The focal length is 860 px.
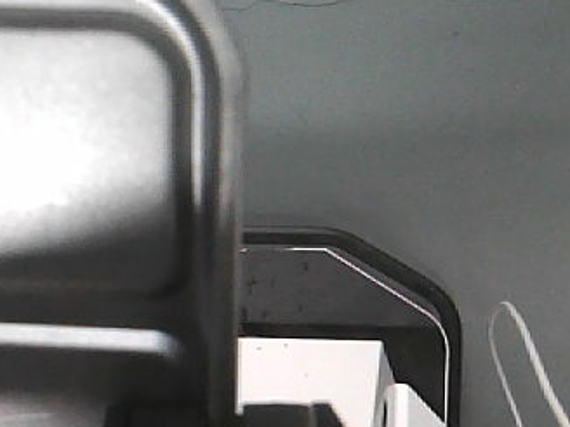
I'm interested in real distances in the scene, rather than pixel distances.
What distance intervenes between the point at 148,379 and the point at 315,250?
30.87 inches

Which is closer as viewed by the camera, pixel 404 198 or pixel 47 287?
pixel 47 287

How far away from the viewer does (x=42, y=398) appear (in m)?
0.136

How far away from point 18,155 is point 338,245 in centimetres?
79.4

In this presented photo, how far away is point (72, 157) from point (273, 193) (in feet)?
3.166

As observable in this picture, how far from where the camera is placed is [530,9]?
962 millimetres

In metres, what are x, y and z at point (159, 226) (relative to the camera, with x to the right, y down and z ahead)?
(-0.018, 0.002, 0.126)

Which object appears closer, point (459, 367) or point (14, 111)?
point (14, 111)

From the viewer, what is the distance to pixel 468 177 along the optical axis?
38.25 inches

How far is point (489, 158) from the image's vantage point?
97.4 cm

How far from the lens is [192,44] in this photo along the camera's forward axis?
0.386 ft

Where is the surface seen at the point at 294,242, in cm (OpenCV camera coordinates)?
(1.0, 3.0, 91.3)

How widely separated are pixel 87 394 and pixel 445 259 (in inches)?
33.91

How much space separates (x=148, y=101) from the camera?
12.1 centimetres

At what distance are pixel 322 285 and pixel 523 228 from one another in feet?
0.750

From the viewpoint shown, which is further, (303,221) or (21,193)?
(303,221)

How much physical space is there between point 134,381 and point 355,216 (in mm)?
880

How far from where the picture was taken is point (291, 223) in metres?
1.068

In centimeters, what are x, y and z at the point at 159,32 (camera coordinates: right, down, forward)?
(-1.7, -2.5, 11.8)

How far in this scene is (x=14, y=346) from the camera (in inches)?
5.27

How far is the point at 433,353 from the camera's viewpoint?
3.016 ft
